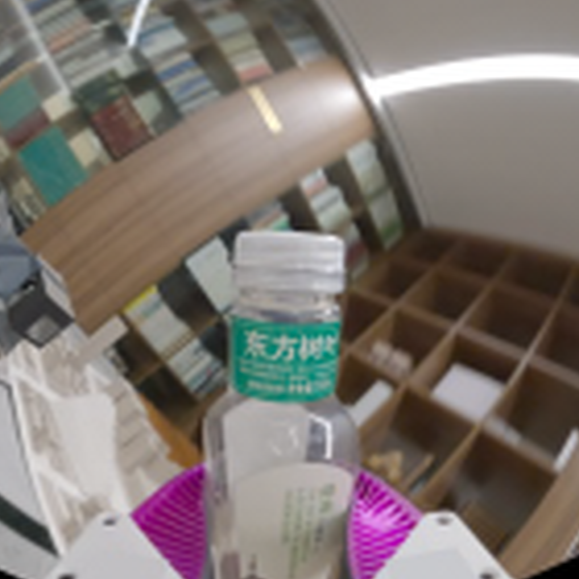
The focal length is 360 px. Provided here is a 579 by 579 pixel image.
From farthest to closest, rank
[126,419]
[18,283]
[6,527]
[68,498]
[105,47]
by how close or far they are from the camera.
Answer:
[105,47], [126,419], [18,283], [68,498], [6,527]

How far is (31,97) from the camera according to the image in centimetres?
147.3

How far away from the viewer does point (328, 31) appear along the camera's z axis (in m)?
2.34

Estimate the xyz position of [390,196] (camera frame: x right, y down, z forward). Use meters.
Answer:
(0.887, -0.828, 3.022)

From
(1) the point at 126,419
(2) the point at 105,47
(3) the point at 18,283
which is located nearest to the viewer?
(3) the point at 18,283

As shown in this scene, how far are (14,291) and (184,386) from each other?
2071 mm

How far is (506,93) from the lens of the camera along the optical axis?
1800 millimetres

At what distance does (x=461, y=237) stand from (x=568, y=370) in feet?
4.81

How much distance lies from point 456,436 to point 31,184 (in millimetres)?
2760

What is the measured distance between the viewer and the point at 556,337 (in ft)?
6.16

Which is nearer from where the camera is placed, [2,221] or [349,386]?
[2,221]

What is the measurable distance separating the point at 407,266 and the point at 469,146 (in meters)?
1.14

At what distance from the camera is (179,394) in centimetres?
269.2

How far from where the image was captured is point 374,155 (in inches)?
112.33

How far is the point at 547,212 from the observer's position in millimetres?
2107

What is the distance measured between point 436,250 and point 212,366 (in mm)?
2136

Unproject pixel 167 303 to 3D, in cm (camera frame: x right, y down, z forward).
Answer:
(-87.1, 9.2, 249.3)

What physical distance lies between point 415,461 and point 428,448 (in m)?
0.32

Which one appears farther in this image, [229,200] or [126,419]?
[229,200]

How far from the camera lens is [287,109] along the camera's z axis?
7.692 ft

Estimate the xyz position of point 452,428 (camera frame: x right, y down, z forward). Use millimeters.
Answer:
(870, 704, 1663)

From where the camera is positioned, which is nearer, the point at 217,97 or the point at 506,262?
the point at 217,97

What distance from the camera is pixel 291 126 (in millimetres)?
2390
